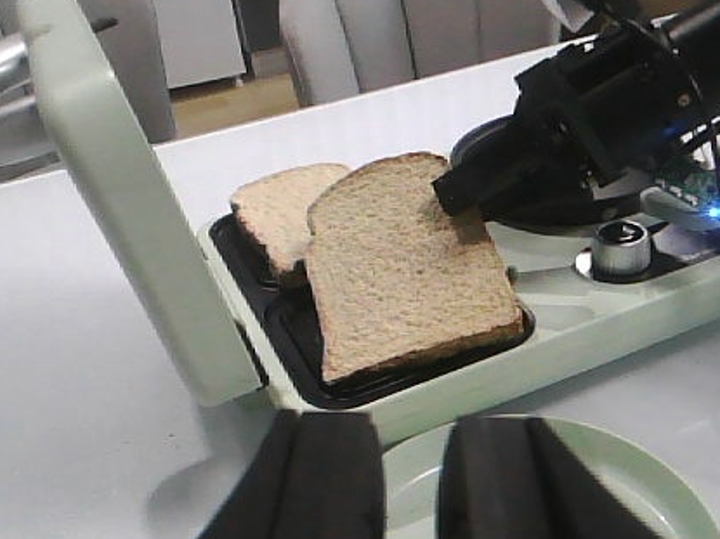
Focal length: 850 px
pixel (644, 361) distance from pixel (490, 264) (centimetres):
12.8
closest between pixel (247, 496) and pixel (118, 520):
pixel (247, 496)
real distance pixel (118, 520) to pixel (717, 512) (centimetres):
30.6
